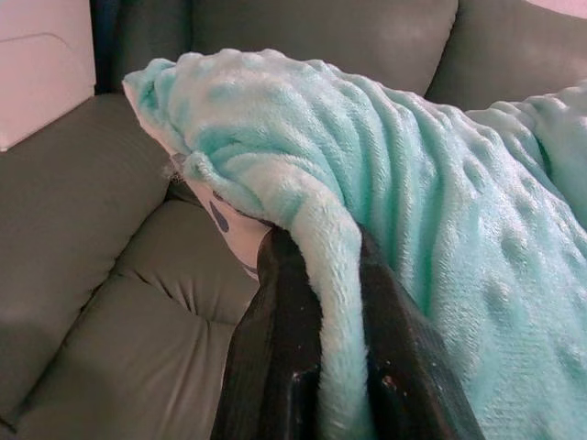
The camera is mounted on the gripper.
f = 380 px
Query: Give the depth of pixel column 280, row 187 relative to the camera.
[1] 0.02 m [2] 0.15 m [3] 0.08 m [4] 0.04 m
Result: 3
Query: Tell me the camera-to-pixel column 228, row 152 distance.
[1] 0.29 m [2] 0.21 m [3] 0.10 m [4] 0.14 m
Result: 3
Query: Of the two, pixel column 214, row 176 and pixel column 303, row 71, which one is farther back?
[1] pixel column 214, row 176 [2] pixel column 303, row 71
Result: 2
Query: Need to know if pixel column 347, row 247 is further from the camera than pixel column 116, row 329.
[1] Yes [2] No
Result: 2
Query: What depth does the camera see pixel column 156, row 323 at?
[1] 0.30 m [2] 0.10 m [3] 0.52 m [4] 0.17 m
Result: 3
